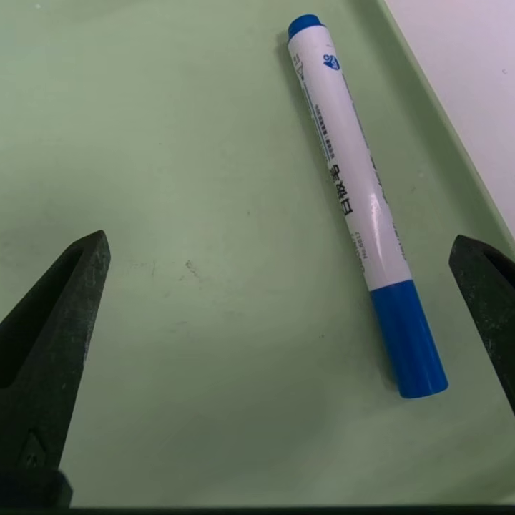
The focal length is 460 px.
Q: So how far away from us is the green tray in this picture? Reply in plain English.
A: Measured from the camera, the green tray is 18.0 cm away.
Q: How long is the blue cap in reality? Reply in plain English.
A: At full length, the blue cap measures close to 3.8 cm.
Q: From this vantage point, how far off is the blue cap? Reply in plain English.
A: The camera sees the blue cap at a depth of 15.4 cm.
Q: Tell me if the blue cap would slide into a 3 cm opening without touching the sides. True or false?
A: True
